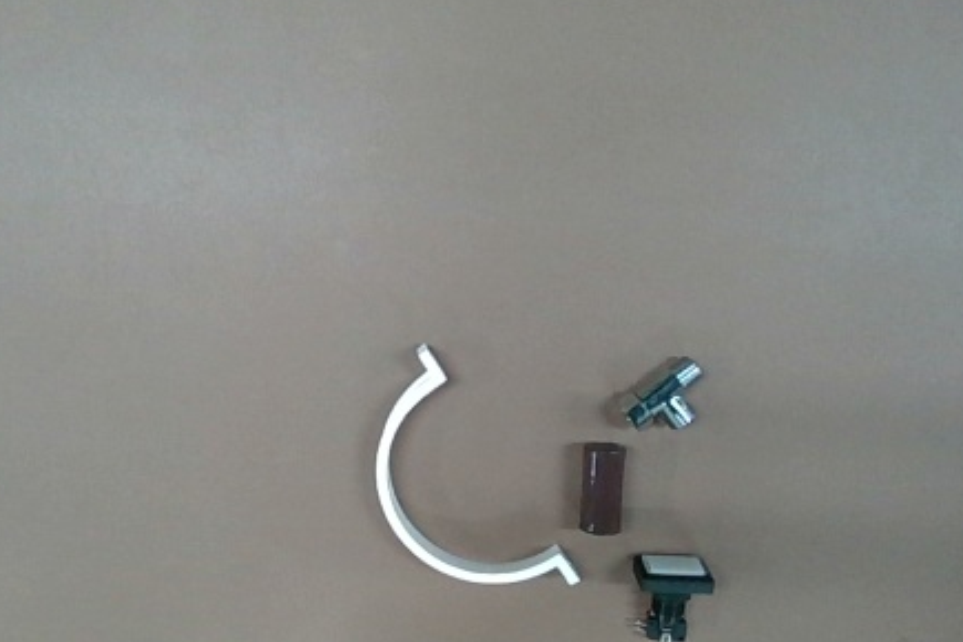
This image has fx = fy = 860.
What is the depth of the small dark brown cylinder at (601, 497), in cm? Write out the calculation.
True size ≈ 6.4 cm
Endpoints: (600, 534), (604, 444)
Size in pixels = √((604 − 600)² + (534 − 444)²) = 90 px
Depth = focal length × true size / size in pixels = 860 × 6.4 / 90 = 61.2 cm
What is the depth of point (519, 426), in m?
0.62
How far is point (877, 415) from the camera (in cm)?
60.1
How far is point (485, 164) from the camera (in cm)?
58.8
